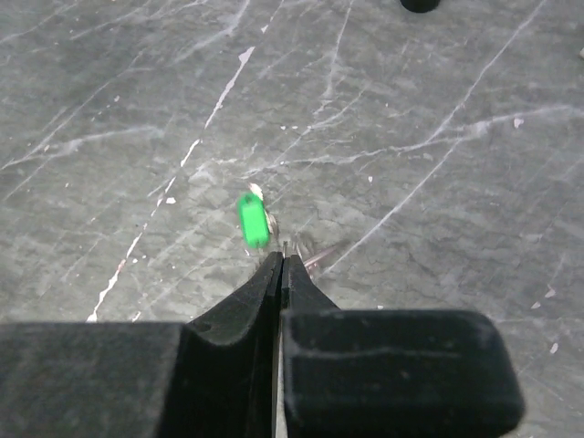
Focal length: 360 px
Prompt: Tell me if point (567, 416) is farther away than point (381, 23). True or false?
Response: false

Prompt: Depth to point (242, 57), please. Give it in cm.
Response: 35.8 cm.

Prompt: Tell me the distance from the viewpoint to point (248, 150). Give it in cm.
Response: It's 32.8 cm away.

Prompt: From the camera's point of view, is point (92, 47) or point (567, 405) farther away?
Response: It would be point (92, 47).

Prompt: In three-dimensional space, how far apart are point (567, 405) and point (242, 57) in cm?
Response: About 39.8 cm.

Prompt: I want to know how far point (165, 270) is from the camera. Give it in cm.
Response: It's about 30.3 cm away.

